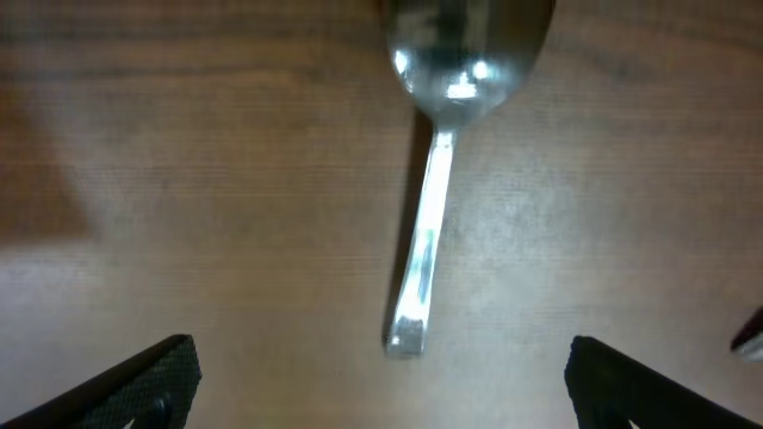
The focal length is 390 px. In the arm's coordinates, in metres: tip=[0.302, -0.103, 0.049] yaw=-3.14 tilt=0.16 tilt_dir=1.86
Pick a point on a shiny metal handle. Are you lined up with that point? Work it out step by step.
Shiny metal handle: pixel (407, 335)
Where the gripper would land: (371, 220)
Offset right in the image ≈ 0.016 m
Offset up in the image ≈ -0.066 m
Image right, in the arm's axes = (cos(yaw), sin(yaw)) = (cos(-3.14), sin(-3.14)) = (-1.000, -0.002)
Image up, in the arm's axes = (-sin(yaw), cos(yaw)) = (0.002, -1.000)
Move = offset right × image right + offset up × image up = 0.016 × (-1.000, -0.002) + (-0.066) × (0.002, -1.000) = (-0.016, 0.066) m
Goal = tip + move = (0.302, -0.103) + (-0.016, 0.066) = (0.286, -0.037) m
Length of the move = √((-0.016)² + 0.066²) = 0.068 m
Lined up (within 0.02 m)? 0.068 ≥ 0.02, so no
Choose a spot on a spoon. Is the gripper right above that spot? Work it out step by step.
Spoon: pixel (465, 42)
Where the gripper would land: (371, 220)
Offset right in the image ≈ 0.024 m
Offset up in the image ≈ 0.064 m
Image right, in the arm's axes = (cos(yaw), sin(yaw)) = (cos(-3.14), sin(-3.14)) = (-1.000, -0.002)
Image up, in the arm's axes = (-sin(yaw), cos(yaw)) = (0.002, -1.000)
Move = offset right × image right + offset up × image up = 0.024 × (-1.000, -0.002) + 0.064 × (0.002, -1.000) = (-0.024, -0.064) m
Goal = tip + move = (0.302, -0.103) + (-0.024, -0.064) = (0.278, -0.167) m
Length of the move = √((-0.024)² + (-0.064)²) = 0.068 m
Lined up (within 0.02 m)? 0.068 ≥ 0.02, so no
